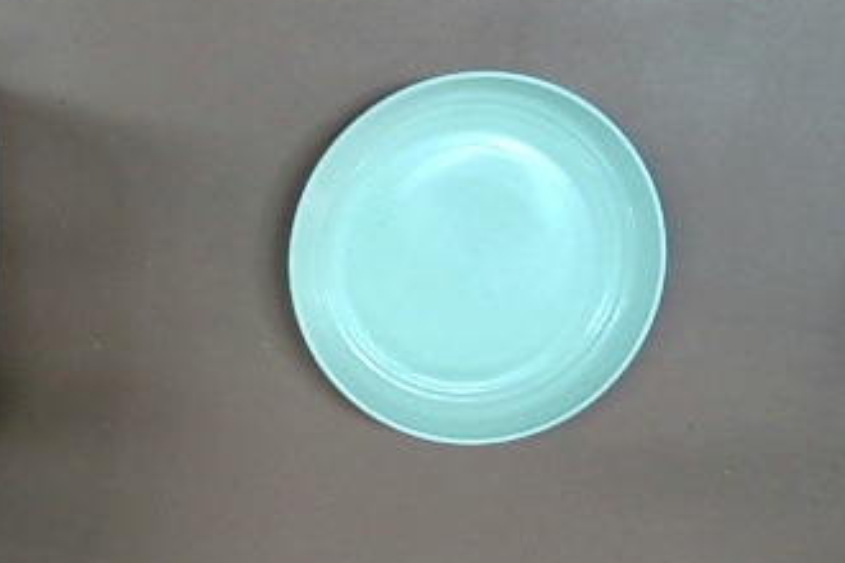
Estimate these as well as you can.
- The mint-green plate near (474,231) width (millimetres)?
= 198
